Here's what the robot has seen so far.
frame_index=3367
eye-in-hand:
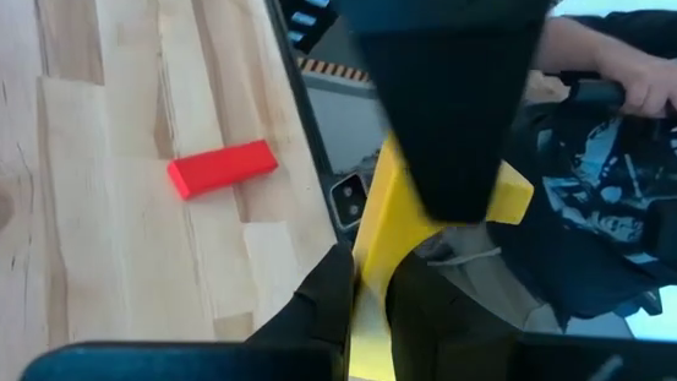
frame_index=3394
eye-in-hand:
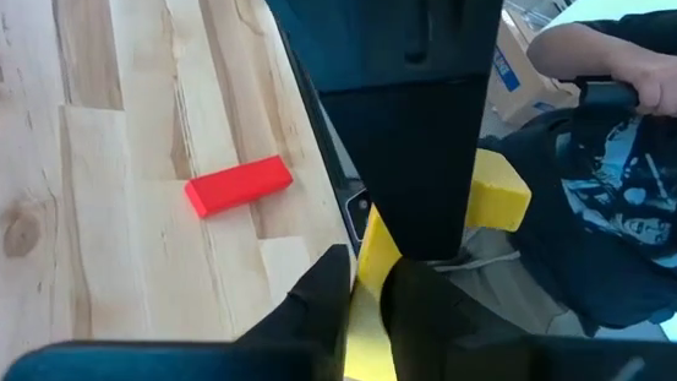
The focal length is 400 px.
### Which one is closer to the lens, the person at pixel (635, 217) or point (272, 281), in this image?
Point (272, 281)

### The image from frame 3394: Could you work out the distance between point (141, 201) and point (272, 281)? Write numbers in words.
One hundred sixteen millimetres

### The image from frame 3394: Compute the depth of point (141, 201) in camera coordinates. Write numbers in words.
Two hundred eighty-nine millimetres

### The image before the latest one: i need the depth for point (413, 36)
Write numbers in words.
Sixty-one millimetres

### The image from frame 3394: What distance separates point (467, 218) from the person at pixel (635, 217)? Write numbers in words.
Five hundred ninety-five millimetres

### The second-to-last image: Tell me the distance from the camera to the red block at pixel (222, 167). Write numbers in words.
Three hundred twenty-one millimetres

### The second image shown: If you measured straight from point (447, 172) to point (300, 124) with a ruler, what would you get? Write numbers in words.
Three hundred fifty-nine millimetres

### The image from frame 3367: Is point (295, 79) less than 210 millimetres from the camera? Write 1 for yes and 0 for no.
0

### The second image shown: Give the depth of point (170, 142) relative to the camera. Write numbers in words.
Three hundred twenty-seven millimetres

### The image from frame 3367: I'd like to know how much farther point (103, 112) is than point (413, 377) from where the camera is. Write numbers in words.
Two hundred eighteen millimetres

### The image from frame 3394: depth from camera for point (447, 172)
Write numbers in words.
Seventy-seven millimetres

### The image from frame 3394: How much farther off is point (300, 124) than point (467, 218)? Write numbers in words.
Three hundred thirty-six millimetres

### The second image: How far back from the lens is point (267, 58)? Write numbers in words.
Four hundred forty-seven millimetres

